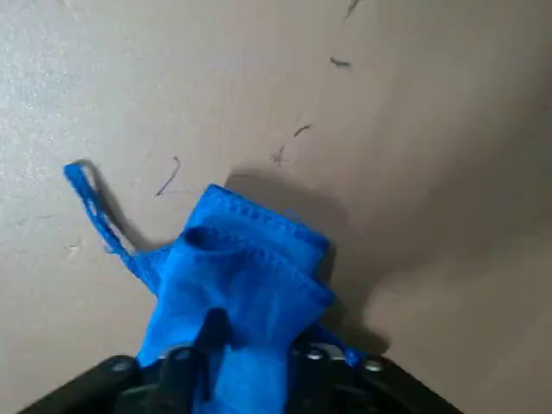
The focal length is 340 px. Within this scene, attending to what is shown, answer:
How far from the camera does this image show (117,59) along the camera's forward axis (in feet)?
0.39

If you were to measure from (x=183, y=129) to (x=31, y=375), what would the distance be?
7.26 inches

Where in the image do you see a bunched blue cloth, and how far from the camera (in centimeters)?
(250,285), 13.7 centimeters

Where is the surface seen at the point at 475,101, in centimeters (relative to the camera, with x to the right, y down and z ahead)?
(7.7, -4.1, 12.8)

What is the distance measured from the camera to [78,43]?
0.384ft

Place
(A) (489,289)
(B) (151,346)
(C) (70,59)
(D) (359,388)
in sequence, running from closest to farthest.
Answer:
(D) (359,388), (C) (70,59), (B) (151,346), (A) (489,289)

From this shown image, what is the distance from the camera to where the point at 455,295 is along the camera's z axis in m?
0.17

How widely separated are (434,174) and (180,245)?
11.0 centimetres

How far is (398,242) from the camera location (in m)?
0.16

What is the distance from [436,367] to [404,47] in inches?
7.12

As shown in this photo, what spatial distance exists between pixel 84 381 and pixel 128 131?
0.290 feet

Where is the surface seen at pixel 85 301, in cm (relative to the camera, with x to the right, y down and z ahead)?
(-10.0, 4.8, 17.3)

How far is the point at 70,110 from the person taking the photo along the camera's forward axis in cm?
12.8

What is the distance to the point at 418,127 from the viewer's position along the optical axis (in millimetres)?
132

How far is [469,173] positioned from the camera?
0.14 m

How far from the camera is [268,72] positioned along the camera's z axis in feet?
0.40

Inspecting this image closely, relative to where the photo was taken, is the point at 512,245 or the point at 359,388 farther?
the point at 512,245

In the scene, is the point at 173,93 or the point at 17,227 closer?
the point at 173,93
